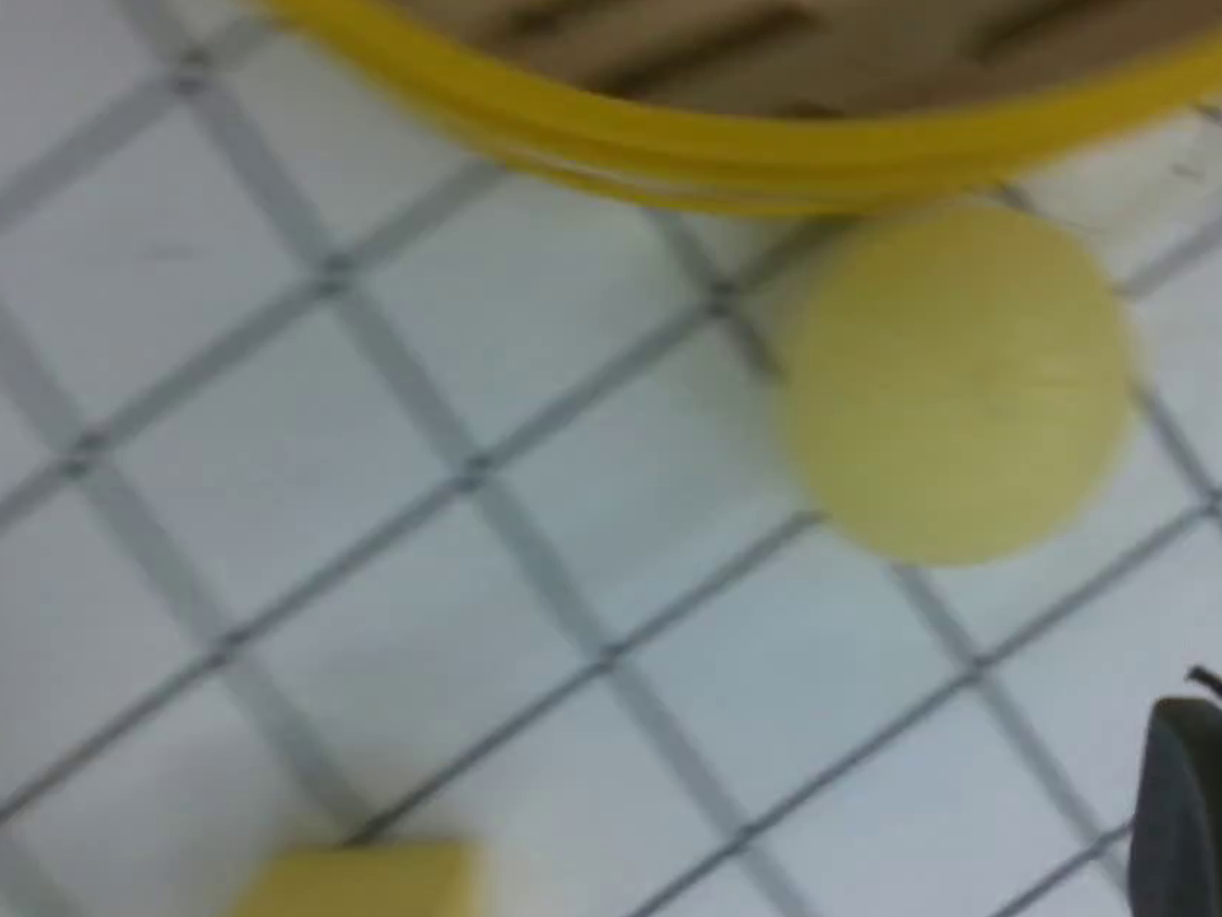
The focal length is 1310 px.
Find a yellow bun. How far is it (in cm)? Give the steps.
Pixel: (955, 354)
Edges: (958, 206), (958, 563)
Size in the image = 563 - 206 = 357 px
True size ≈ 5.7 cm
Distance = focal length * true size / size in the image = 1310 * 5.7 / 357 = 20.9 cm
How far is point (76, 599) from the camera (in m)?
0.226
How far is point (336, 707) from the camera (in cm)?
22.9
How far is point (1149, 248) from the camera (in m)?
0.225
